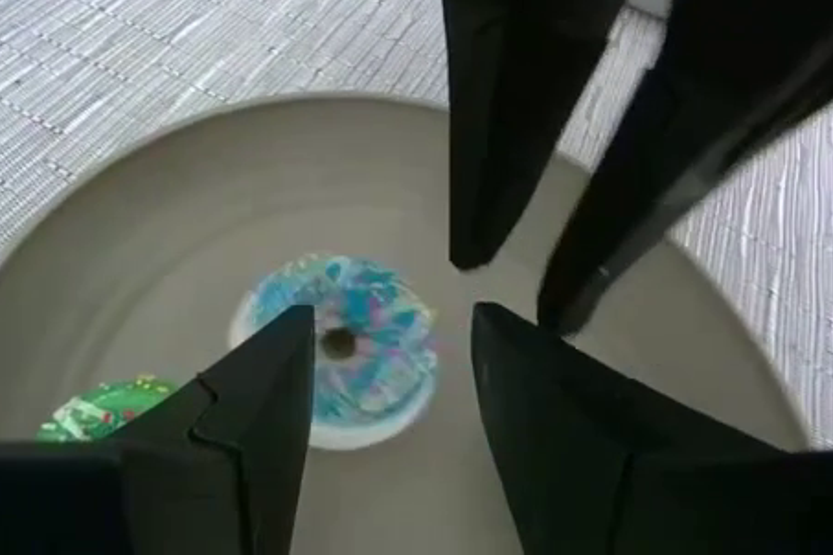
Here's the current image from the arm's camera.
(1) What is the current distance between the fingertips and the tiny green donut at pixel (89, 418) (centimeters)?
Solution: 6.7
(2) Determine the axial distance between the fingertips and the tiny blue donut at pixel (374, 342). Give it in centimeters.
Solution: 3.2
(3) how much do we translate the arm in the plane at right angles to the fingers to target the tiny blue donut at pixel (374, 342)
Give it in centimeters.
Solution: left by 0.3 and down by 2.1
